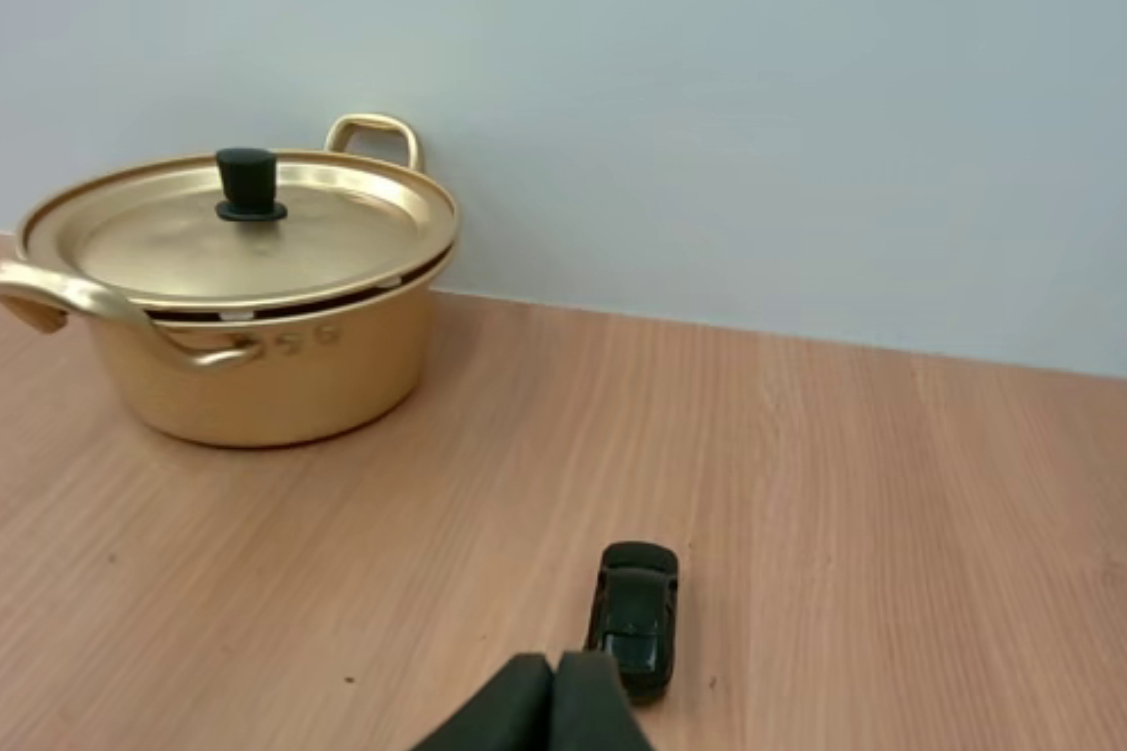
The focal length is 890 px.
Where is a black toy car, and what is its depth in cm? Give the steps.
Location: (635, 619)
Edge pixels: (588, 620), (673, 625)
Size in the image = √((673 − 588)² + (625 − 620)²) = 85 px
Actual size ≈ 2.7 cm
Distance from the camera = focal length × actual size ÷ size in the image = 890 × 2.7 ÷ 85 = 28.3 cm
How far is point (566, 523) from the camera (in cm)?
34.0
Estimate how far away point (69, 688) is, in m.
0.258
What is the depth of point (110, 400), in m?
0.378
